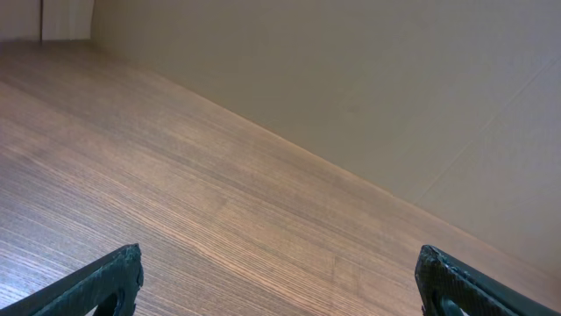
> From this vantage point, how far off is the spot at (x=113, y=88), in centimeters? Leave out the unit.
50.0
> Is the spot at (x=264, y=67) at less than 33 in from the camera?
Yes.
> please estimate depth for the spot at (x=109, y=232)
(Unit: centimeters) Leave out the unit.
27.0
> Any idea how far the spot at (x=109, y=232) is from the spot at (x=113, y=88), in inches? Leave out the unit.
13.0
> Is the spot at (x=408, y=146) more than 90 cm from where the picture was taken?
No.
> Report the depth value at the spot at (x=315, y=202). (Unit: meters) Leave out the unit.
0.475
